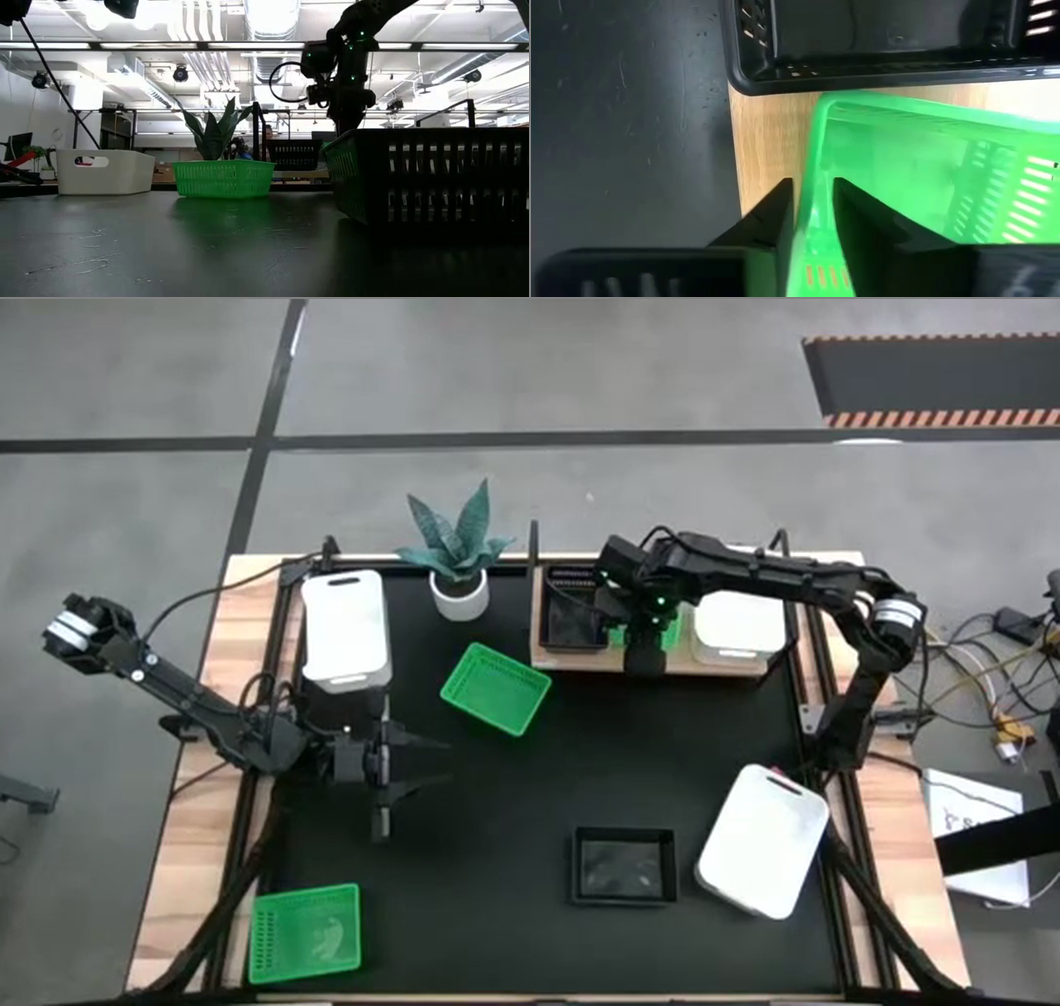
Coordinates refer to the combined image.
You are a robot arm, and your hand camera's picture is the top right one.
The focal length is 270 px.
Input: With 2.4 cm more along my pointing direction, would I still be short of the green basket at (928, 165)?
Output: yep
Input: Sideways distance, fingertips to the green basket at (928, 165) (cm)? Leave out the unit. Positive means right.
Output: +6.9
